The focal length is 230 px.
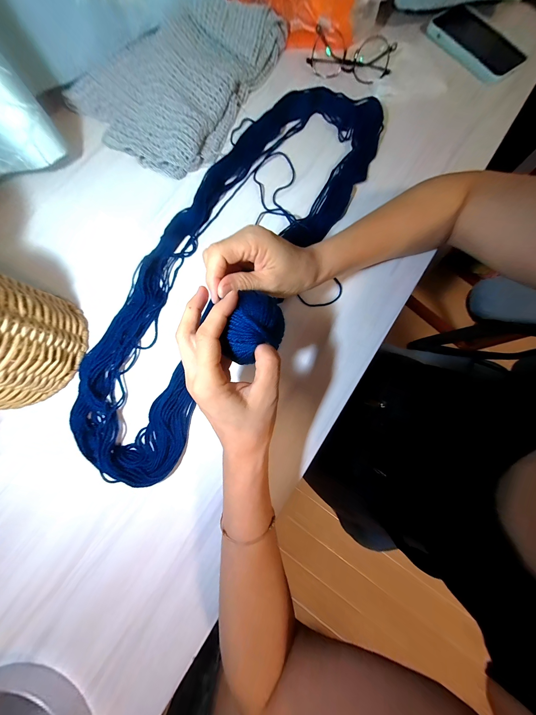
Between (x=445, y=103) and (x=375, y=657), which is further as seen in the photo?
(x=445, y=103)

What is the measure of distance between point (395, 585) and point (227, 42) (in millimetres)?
1663

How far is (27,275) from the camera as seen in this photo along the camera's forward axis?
304 millimetres

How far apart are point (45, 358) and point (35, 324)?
0.038 m

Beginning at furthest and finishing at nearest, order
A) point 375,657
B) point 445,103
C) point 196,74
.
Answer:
point 445,103, point 196,74, point 375,657

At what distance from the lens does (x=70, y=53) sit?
34.3 cm

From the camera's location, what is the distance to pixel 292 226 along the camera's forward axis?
31.2 centimetres

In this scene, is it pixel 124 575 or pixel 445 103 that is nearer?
pixel 124 575

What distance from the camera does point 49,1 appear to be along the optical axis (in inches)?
12.11

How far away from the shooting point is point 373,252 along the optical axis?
0.836 feet

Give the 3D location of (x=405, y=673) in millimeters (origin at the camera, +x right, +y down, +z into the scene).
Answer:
(108, 249, 178)

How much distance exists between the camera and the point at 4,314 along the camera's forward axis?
0.202 metres

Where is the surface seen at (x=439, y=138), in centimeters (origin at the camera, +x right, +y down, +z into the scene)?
(31.9, -40.6, 42.0)

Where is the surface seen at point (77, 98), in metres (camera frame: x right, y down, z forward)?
(-0.297, -0.403, 0.352)

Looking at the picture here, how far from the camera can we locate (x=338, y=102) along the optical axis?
0.345 m

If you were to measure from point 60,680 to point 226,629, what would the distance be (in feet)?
0.616

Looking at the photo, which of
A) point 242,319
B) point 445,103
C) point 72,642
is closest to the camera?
point 242,319

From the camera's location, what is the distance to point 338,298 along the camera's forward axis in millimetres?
298

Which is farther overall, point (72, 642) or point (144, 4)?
point (144, 4)

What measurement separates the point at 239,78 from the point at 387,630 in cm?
162.7

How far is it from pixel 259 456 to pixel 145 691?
272 mm

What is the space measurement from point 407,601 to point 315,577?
0.381 metres

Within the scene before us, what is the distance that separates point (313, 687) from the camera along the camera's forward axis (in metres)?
0.177
